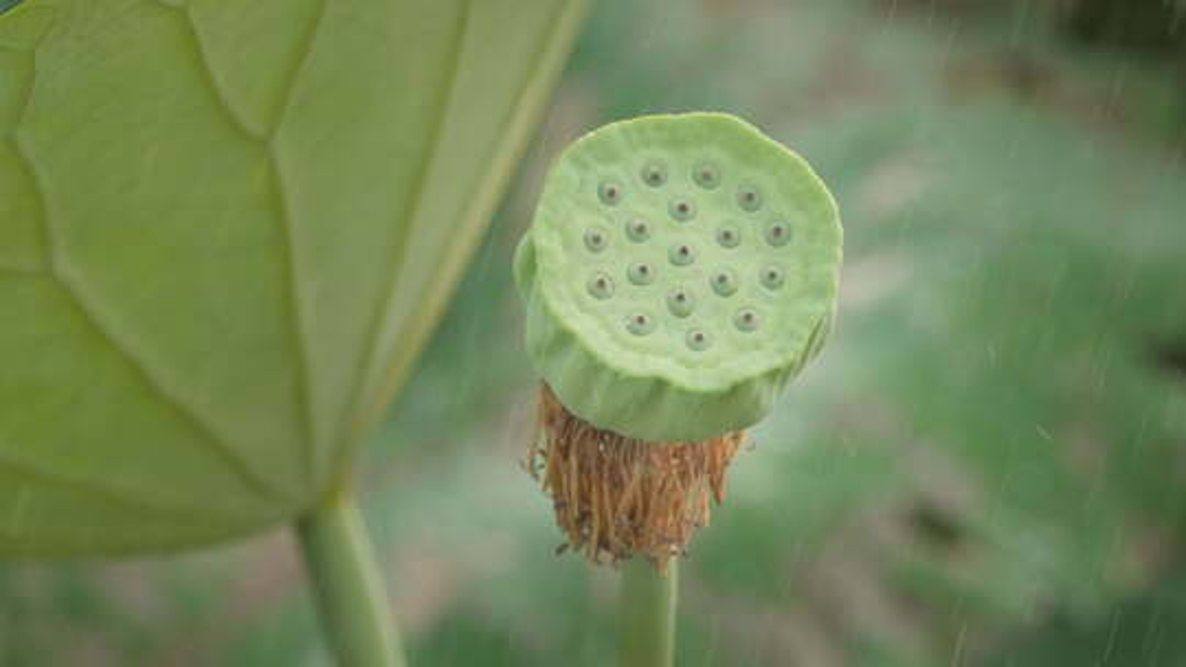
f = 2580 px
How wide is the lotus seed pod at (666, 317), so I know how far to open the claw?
Around 7.6 cm
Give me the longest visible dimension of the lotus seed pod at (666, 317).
Around 11.5 cm
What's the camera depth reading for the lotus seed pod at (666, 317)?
Around 64.2 cm
